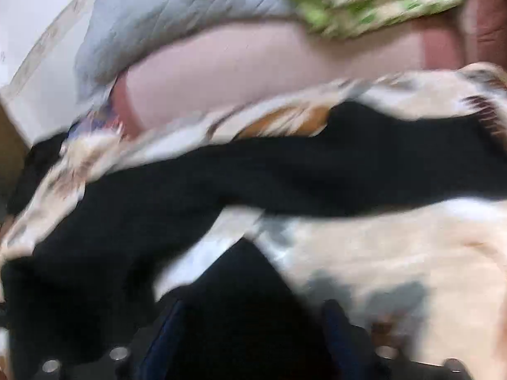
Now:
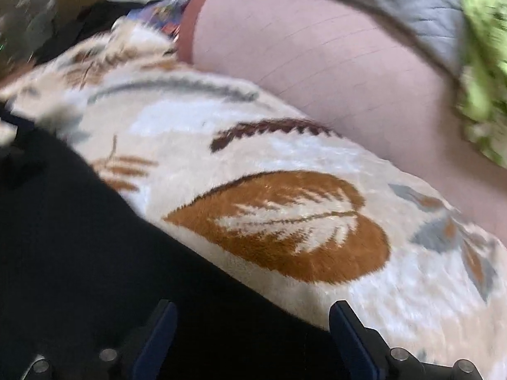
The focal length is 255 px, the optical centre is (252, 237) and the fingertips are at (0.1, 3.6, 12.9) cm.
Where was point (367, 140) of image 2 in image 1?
[288, 86]
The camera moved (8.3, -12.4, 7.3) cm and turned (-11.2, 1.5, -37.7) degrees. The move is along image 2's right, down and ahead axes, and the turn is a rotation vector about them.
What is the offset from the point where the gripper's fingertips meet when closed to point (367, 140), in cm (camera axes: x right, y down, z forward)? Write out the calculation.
Same point in image 1: (288, 86)
Lens distortion: too large to triangulate
Depth by eye: about 28.1 cm
Right of the camera: about 14.5 cm
Down from the camera: about -12.1 cm
From the fingertips = (right, down, depth) - fingertips = (14.5, -12.1, 28.1) - (0.1, 3.6, 12.9) = (14.4, -15.7, 15.2) cm
Would the fingertips close on that exact spot? no
